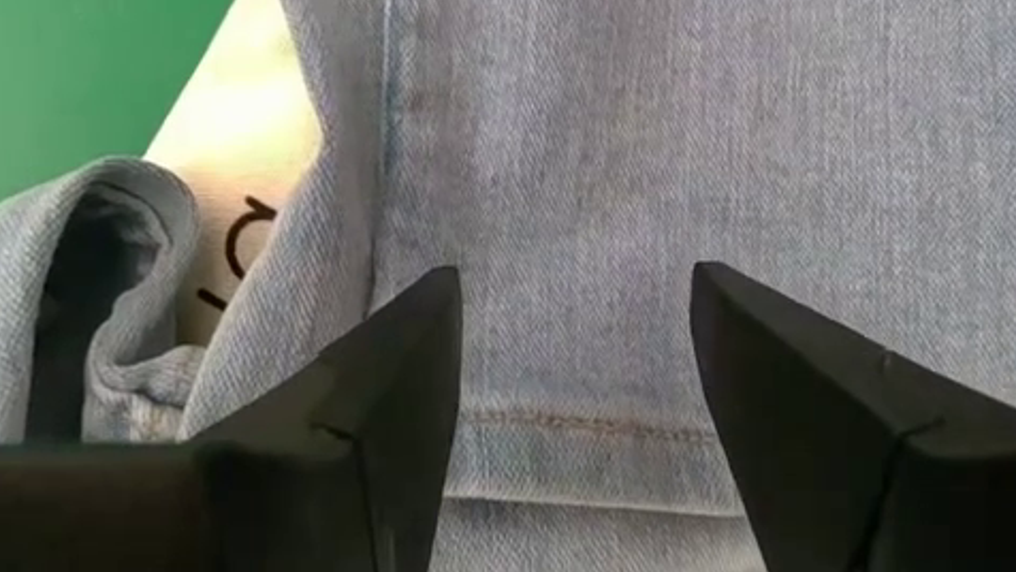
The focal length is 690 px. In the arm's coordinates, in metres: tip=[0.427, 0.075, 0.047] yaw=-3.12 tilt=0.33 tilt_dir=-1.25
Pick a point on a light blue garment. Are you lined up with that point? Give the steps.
Light blue garment: at (773, 41)
Spot straight below the gripper: (572, 296)
Error right in the picture ≈ 0.037 m
Error up in the picture ≈ 0.046 m
Picture right, in the arm's axes = (cos(yaw), sin(yaw)) = (cos(-3.12), sin(-3.12)) = (-1.000, -0.022)
Picture up, in the arm's axes = (-sin(yaw), cos(yaw)) = (0.022, -1.000)
Move = error right · picture right + error up · picture up = 0.037 · (-1.000, -0.022) + 0.046 · (0.022, -1.000) = (-0.036, -0.047) m
Goal = tip + move = (0.427, 0.075) + (-0.036, -0.047) = (0.391, 0.028) m
Distance to move = √((-0.036)² + (-0.047)²) = 0.059 m
Lined up (within 0.02 m)? 0.059 ≥ 0.02, so no
